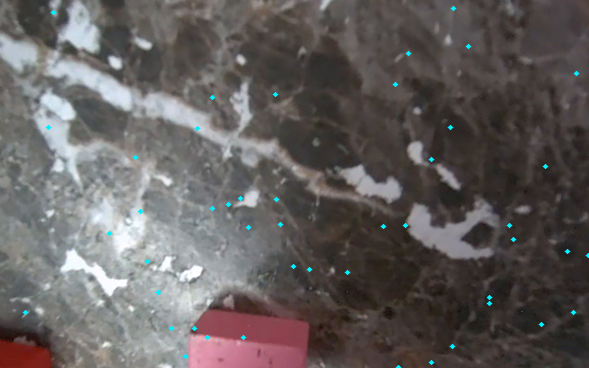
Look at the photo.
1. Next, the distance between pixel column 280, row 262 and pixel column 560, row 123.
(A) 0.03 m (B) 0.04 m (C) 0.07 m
(C) 0.07 m
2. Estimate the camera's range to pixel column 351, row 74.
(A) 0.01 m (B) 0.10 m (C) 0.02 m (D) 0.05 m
(B) 0.10 m
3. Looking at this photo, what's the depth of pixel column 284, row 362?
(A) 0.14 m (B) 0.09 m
(B) 0.09 m
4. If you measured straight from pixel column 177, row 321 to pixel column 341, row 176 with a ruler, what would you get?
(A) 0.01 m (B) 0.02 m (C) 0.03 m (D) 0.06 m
(D) 0.06 m
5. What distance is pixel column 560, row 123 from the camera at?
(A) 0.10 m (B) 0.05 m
(A) 0.10 m
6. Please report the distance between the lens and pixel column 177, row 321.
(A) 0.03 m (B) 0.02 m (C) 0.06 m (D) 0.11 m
(D) 0.11 m
